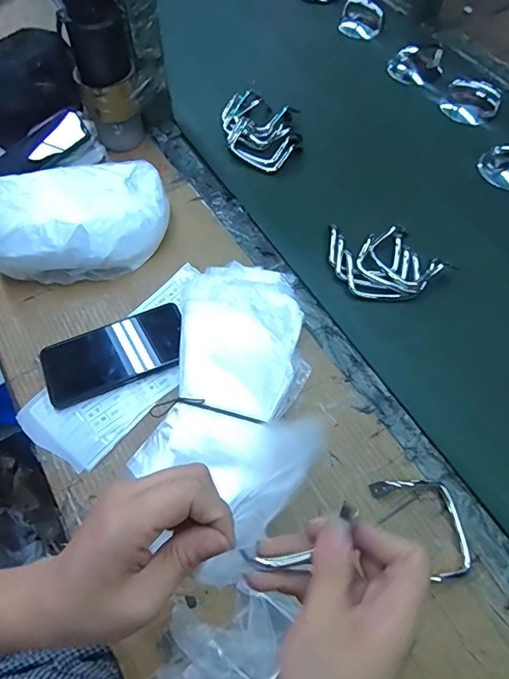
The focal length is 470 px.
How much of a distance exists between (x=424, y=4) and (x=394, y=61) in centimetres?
15.4

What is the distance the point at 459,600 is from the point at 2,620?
0.367m

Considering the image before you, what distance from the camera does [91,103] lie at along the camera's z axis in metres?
0.633

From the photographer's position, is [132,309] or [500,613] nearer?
[500,613]

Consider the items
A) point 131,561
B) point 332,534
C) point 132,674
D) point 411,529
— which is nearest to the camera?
point 131,561

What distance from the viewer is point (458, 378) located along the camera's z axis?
0.672 metres

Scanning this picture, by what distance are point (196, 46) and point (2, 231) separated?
3.600ft

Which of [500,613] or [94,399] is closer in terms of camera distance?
[500,613]

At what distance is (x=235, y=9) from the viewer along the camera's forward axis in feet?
4.305

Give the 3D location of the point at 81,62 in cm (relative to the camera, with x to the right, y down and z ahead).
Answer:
(-22.4, -35.8, 59.7)

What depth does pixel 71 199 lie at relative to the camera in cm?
54.5

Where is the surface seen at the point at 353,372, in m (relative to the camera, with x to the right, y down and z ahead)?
(0.111, 0.037, 0.535)

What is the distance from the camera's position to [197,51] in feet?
4.450

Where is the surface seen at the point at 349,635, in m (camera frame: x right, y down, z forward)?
(0.049, 0.153, 0.248)

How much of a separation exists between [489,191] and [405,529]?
0.502 m

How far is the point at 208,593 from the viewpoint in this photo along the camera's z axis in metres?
0.426

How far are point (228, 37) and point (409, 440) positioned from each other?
1.335 m

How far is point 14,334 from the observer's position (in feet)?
1.812

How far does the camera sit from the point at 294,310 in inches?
21.38

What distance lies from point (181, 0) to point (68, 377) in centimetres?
115.1

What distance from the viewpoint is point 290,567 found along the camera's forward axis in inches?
11.29

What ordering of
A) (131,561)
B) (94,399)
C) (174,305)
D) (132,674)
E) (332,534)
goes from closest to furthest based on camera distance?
(131,561)
(332,534)
(132,674)
(94,399)
(174,305)

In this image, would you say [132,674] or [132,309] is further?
[132,309]
